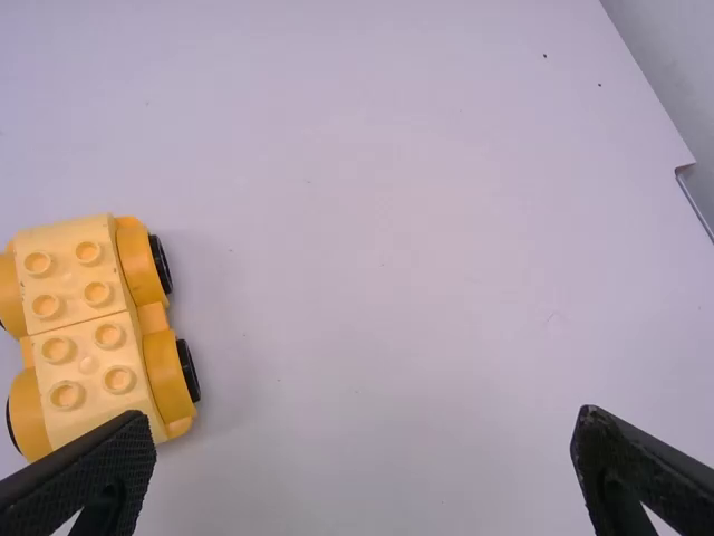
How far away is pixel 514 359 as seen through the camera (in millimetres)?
235

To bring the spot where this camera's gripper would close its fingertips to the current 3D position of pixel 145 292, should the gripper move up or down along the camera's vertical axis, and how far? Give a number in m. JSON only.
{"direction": "up", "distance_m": 0.027}

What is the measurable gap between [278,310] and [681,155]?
1.073ft

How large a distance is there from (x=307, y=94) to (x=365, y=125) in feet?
0.126

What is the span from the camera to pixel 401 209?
0.811ft

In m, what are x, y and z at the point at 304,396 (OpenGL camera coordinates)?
(-0.025, -0.057, -0.201)

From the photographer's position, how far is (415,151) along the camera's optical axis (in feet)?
0.864

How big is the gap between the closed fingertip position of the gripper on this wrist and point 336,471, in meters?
0.113

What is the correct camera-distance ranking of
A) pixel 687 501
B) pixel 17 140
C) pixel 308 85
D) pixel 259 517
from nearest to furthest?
pixel 687 501
pixel 259 517
pixel 17 140
pixel 308 85

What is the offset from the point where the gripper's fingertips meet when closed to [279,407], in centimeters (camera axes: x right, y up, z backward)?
(-3.6, -2.5, -10.2)

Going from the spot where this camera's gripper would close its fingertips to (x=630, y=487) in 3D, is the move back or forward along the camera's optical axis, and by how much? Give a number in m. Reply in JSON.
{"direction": "back", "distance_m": 0.020}

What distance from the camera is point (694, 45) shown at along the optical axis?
33.3cm

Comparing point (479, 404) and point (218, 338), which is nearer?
point (218, 338)

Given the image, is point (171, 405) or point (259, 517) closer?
point (171, 405)

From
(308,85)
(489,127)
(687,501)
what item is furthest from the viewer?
(489,127)

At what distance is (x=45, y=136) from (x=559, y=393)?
292 mm

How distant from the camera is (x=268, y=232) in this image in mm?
223

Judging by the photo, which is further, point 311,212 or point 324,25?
point 324,25

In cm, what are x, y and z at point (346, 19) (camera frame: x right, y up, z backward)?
(-0.8, 16.6, -28.5)

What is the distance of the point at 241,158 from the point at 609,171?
0.248 metres

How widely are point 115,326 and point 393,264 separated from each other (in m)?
0.134

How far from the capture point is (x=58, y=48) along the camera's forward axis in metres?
0.226

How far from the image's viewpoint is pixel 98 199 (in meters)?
0.207

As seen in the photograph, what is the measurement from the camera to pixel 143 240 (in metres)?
0.176

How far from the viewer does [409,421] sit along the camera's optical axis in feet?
0.686

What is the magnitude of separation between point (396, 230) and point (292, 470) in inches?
5.15

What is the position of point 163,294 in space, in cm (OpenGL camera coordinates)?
(-8.1, -0.9, -18.0)
